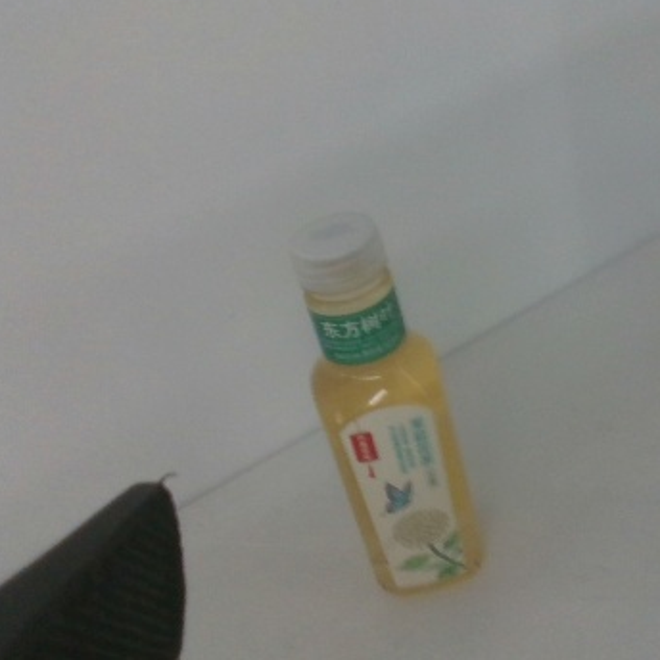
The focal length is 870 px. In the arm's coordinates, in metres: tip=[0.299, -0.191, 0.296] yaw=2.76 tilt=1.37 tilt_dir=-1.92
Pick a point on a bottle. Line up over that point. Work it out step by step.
Bottle: pixel (377, 384)
Spot straight below the gripper: below the image
Error right in the image ≈ -0.047 m
Error up in the image ≈ 0.219 m
Image right, in the arm's axes = (cos(yaw), sin(yaw)) = (cos(2.76), sin(2.76)) = (-0.928, 0.372)
Image up, in the arm's axes = (-sin(yaw), cos(yaw)) = (-0.372, -0.928)
Move = error right · image right + error up · image up = -0.047 · (-0.928, 0.372) + 0.219 · (-0.372, -0.928) = (-0.038, -0.221) m
New position = tip + move = (0.299, -0.191) + (-0.038, -0.221) = (0.261, -0.412) m
Distance to move = √((-0.038)² + (-0.221)²) = 0.224 m
Lined up before moving (within 0.02 m)? 0.224 ≥ 0.02, so no
